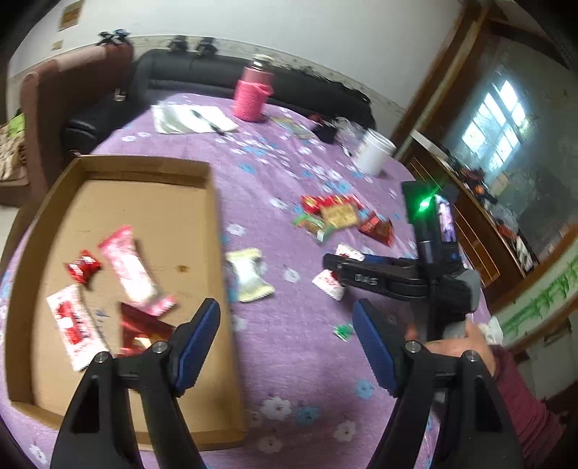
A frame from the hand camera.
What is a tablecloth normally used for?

Covering and protecting a table

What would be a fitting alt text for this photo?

A hand-held gripper reaches over a flowered tablecloth scattered with small wrapped items beside an open cardboard box.

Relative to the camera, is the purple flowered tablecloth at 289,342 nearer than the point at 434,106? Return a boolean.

True

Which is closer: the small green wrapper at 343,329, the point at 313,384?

The point at 313,384 sits closer.

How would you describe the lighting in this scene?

Bright indoor lighting

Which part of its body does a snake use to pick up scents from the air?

A snake picks up scents with its tongue.

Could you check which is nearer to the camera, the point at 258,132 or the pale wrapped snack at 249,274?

The pale wrapped snack at 249,274 is nearer the lens.

